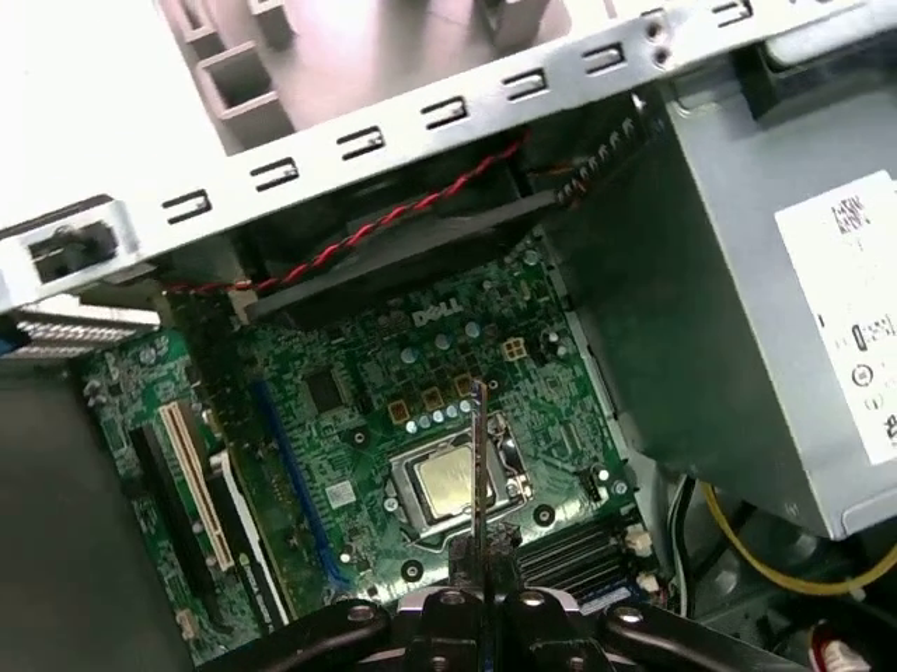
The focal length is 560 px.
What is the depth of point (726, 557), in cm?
31.3
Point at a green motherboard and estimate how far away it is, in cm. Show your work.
Position in the image: (338, 423)
Endpoints: (132, 498), (580, 350)
Apparent span = √((580 - 132)² + (498 - 350)²) = 472 px
Physical span ≈ 24.4 cm
Depth = focal length × physical span / apparent span = 560 × 24.4 / 472 = 28.9 cm
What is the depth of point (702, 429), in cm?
21.0
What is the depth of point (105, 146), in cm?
29.5
